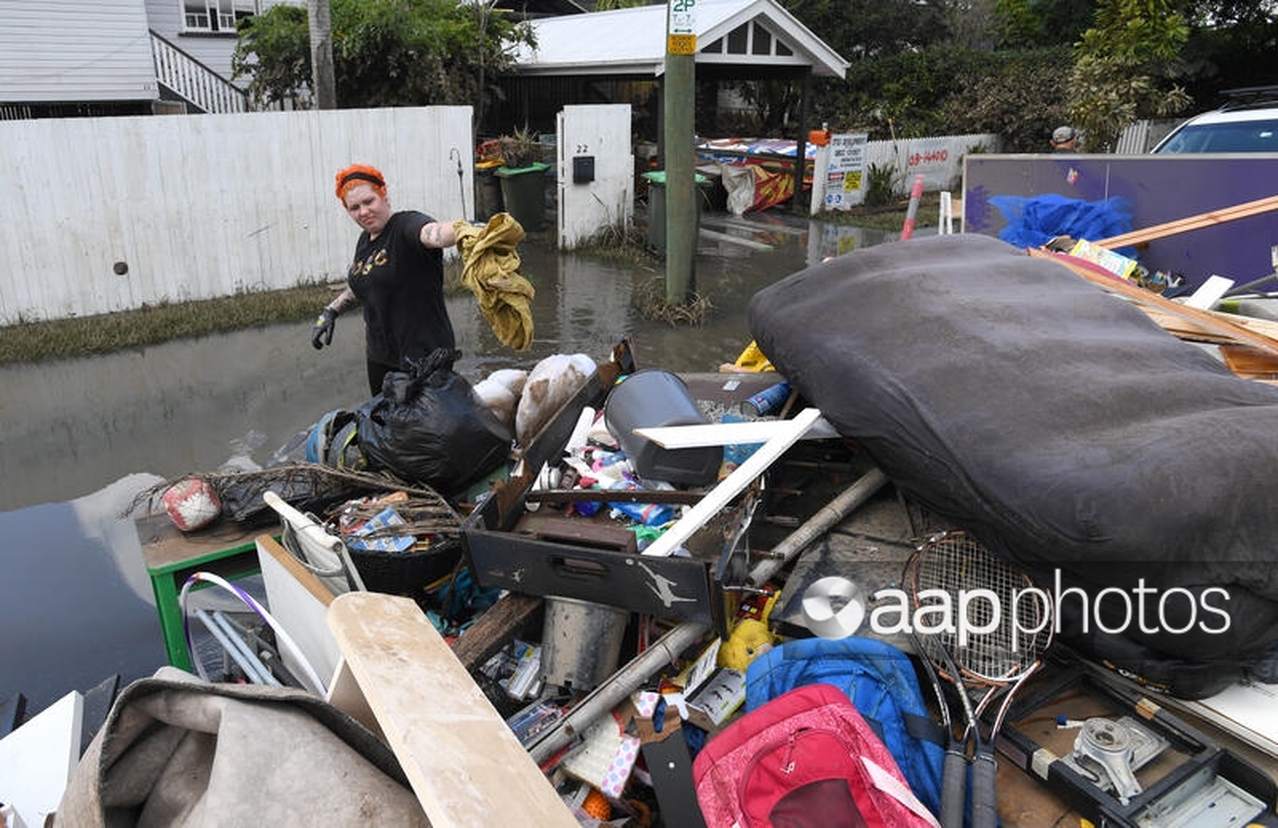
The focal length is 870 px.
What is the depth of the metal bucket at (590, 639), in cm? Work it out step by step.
Opposite edges: (577, 600), (577, 693)
True span ≈ 25.6 cm
Span in the image = 693 − 600 = 93 px
Depth = focal length × true span ÷ span in the image = 870 × 25.6 ÷ 93 = 239.5 cm
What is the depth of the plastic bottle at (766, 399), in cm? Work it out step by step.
Opposite edges: (741, 413), (791, 387)
True span ≈ 22.2 cm
Span in the image = √((791 − 741)² + (413 − 387)²) = 56 px
Depth = focal length × true span ÷ span in the image = 870 × 22.2 ÷ 56 = 344.9 cm
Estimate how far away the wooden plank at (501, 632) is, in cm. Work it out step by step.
Opposite edges: (461, 663), (536, 597)
True span ≈ 28.3 cm
Span in the image = √((536 − 461)² + (663 − 597)²) = 100 px
Depth = focal length × true span ÷ span in the image = 870 × 28.3 ÷ 100 = 246.2 cm
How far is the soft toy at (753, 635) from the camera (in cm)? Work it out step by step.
Opposite edges: (777, 590), (732, 669)
True span ≈ 25.9 cm
Span in the image = √((777 − 732)² + (669 − 590)²) = 91 px
Depth = focal length × true span ÷ span in the image = 870 × 25.9 ÷ 91 = 247.6 cm
